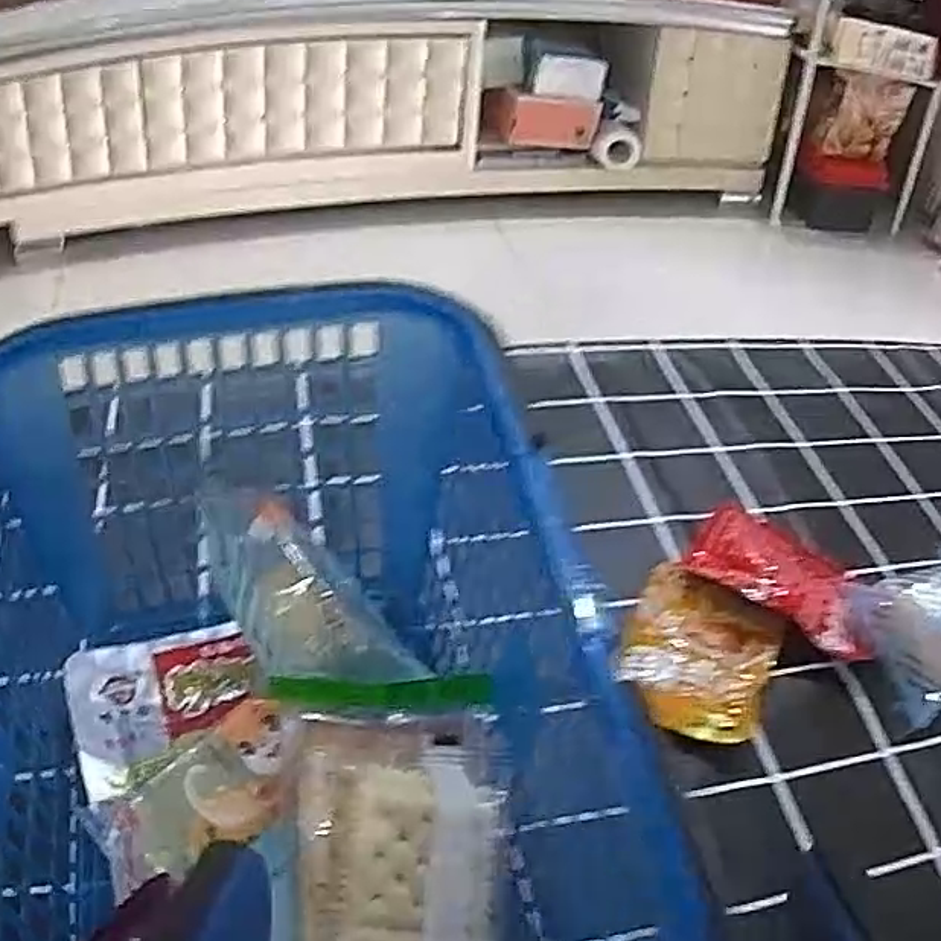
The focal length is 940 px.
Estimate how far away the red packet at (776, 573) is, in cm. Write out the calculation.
True size ≈ 7.7 cm
Edges: (699, 527), (849, 618)
Apparent size = √((849 − 699)² + (618 − 527)²) = 175 px
Depth = focal length × true size ÷ apparent size = 940 × 7.7 ÷ 175 = 41.4 cm
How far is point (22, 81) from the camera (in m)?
1.16
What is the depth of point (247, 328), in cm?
28.8
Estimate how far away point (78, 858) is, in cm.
28.1
